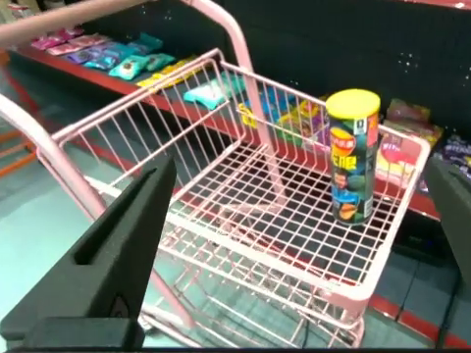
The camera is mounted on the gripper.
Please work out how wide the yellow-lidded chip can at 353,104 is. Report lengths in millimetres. I'd estimate 61 millimetres.
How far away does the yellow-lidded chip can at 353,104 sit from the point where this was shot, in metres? It's about 0.418 metres away.
